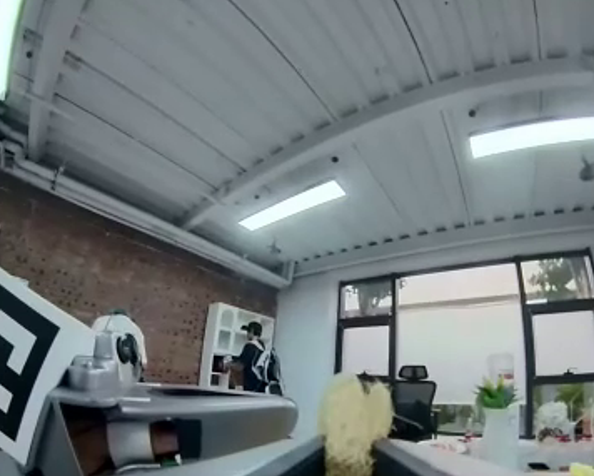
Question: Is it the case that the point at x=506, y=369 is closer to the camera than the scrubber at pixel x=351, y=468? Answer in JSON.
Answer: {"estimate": false}

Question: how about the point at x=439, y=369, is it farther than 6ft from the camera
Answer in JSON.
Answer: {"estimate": true}

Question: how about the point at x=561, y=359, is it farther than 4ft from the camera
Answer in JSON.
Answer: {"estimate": true}

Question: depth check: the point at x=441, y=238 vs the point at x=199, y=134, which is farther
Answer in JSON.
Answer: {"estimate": "point at x=441, y=238"}

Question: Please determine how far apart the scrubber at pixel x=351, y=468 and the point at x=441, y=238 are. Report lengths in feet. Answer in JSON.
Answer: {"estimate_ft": 10.9}

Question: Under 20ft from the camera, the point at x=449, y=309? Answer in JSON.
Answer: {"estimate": true}

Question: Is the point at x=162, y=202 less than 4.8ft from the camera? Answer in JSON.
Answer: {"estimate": false}

